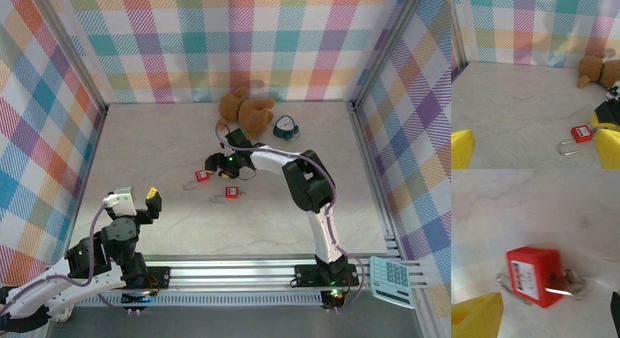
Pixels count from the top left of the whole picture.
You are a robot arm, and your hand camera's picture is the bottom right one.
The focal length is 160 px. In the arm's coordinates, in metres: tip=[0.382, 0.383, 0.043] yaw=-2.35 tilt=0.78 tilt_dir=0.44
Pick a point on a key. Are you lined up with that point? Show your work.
Key: pixel (573, 282)
Spot straight below the gripper: (575, 289)
Offset right in the picture ≈ -0.004 m
Offset up in the picture ≈ 0.001 m
Picture right, in the arm's axes = (cos(yaw), sin(yaw)) = (cos(-2.35), sin(-2.35)) = (-0.703, -0.711)
Picture up, in the arm's axes = (-sin(yaw), cos(yaw)) = (0.711, -0.703)
Move = offset right × picture right + offset up × picture up = -0.004 × (-0.703, -0.711) + 0.001 × (0.711, -0.703) = (0.004, 0.002) m
New position = tip + move = (0.382, 0.383) + (0.004, 0.002) = (0.386, 0.385) m
Length of the move = √(0.004² + 0.002²) = 0.004 m
Lined up (within 0.02 m)? 0.004 < 0.02, so yes
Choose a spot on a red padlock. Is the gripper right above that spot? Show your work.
Red padlock: pixel (532, 274)
Spot straight below the gripper: (575, 289)
Offset right in the picture ≈ -0.028 m
Offset up in the picture ≈ 0.007 m
Picture right, in the arm's axes = (cos(yaw), sin(yaw)) = (cos(-2.35), sin(-2.35)) = (-0.703, -0.711)
Picture up, in the arm's axes = (-sin(yaw), cos(yaw)) = (0.711, -0.703)
Move = offset right × picture right + offset up × picture up = -0.028 × (-0.703, -0.711) + 0.007 × (0.711, -0.703) = (0.025, 0.015) m
New position = tip + move = (0.382, 0.383) + (0.025, 0.015) = (0.407, 0.398) m
Length of the move = √(0.025² + 0.015²) = 0.029 m
Lined up (within 0.02 m)? 0.029 ≥ 0.02, so no
